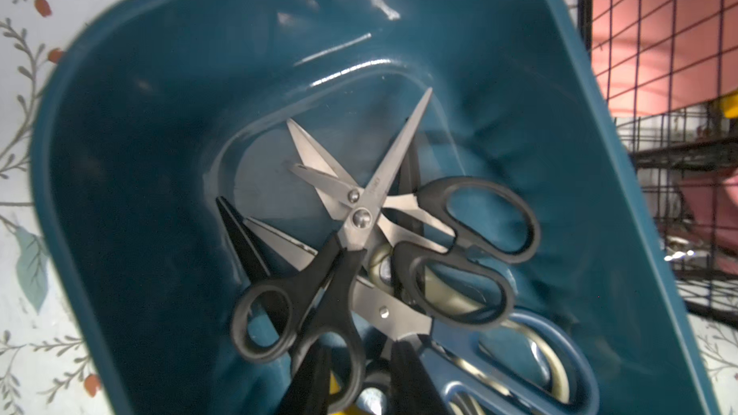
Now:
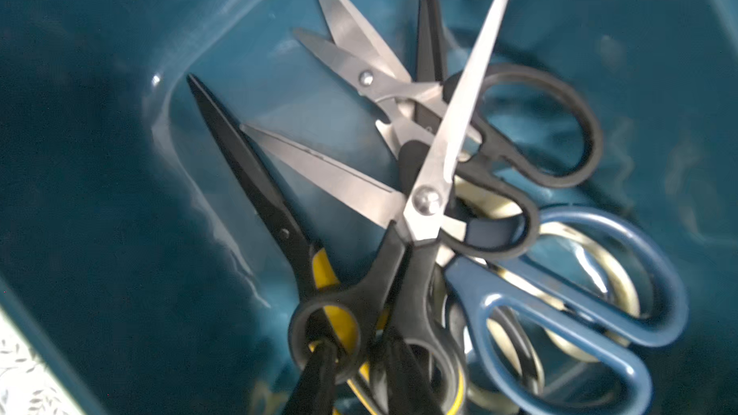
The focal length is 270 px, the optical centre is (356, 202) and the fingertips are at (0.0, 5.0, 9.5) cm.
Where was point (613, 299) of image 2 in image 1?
[550, 388]
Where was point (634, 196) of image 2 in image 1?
[577, 314]
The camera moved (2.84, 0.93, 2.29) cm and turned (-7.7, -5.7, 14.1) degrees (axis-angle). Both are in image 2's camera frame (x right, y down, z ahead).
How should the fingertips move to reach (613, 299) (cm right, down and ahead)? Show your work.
Match in image 1: (550, 388)
Lens distortion: small, but non-square pixels can throw off triangulation
Estimated depth ≈ 10.8 cm
Right of the camera ≈ 10.3 cm
Down from the camera ≈ 3.6 cm
From the fingertips = (right, down, depth) - fingertips = (10.3, 3.6, 10.8) - (0.0, 5.0, 9.5) = (10.3, -1.4, 1.3) cm
Would the fingertips close on that exact spot? no
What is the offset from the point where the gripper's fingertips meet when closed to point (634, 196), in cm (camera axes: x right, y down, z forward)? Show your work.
Match in image 1: (577, 314)
Lens distortion: small, but non-square pixels can throw off triangulation
Estimated depth ≈ 9.3 cm
Right of the camera = (x - centre x) * depth / focal length = (634 - 356) * 9.3 / 270 = 9.6 cm
Down from the camera = (y - centre y) * depth / focal length = (196 - 202) * 9.3 / 270 = -0.2 cm
From the fingertips = (right, down, depth) - fingertips = (9.6, -0.2, 9.3) - (0.0, 5.0, 9.5) = (9.6, -5.2, -0.2) cm
Would the fingertips close on that exact spot? no
